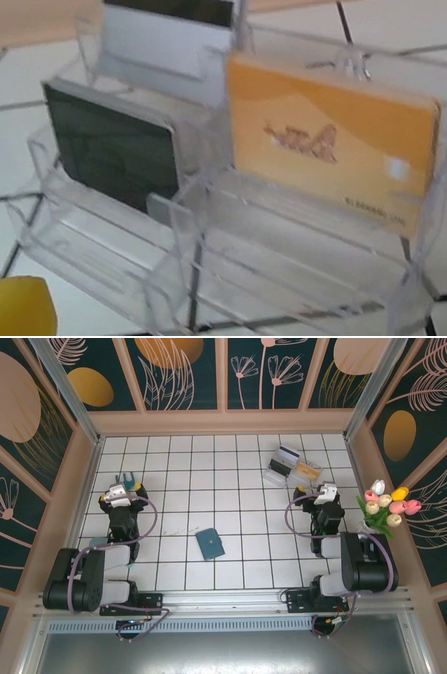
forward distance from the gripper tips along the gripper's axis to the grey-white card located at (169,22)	17.4 centimeters
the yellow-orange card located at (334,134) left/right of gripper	right
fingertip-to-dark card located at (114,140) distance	17.1 centimeters
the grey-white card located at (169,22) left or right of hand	left
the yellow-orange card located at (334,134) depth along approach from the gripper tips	10.5 centimeters
